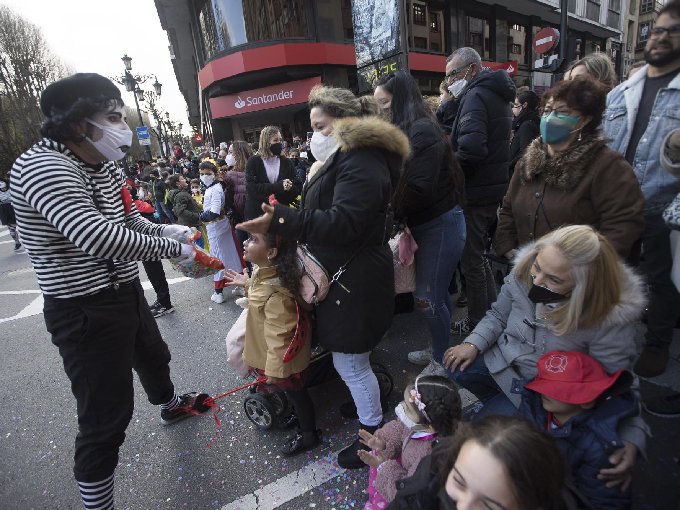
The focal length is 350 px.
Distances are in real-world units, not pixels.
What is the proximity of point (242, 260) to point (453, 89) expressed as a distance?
3.41m

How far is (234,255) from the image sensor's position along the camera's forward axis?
16.1 ft

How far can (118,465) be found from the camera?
2.31 metres

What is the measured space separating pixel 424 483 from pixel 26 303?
675 centimetres

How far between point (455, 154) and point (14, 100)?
124 feet

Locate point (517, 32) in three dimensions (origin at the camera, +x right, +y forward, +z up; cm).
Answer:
(1130, 2289, 1423)

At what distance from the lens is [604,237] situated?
1.73 meters

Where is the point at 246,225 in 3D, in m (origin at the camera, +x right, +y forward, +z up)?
(-0.41, 1.52, 0.13)

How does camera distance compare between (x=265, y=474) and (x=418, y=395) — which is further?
(x=265, y=474)

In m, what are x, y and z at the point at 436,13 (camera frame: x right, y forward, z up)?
(4.90, 18.13, 12.35)

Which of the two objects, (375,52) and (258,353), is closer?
(258,353)

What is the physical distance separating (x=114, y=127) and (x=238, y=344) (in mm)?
1387

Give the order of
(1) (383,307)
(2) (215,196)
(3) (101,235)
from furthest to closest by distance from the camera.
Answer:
(2) (215,196) → (1) (383,307) → (3) (101,235)

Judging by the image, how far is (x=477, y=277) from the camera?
304 centimetres

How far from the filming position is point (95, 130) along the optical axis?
5.66ft

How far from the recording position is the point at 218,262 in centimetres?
218

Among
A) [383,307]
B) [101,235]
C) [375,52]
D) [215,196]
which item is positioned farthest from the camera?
[375,52]

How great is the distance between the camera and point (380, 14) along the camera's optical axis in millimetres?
5393

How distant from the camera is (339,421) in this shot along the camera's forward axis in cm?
248

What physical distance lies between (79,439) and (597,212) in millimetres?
3027

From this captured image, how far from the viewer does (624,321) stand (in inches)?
62.2

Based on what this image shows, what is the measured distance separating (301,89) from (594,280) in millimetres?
16746

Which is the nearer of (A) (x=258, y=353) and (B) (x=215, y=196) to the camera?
(A) (x=258, y=353)
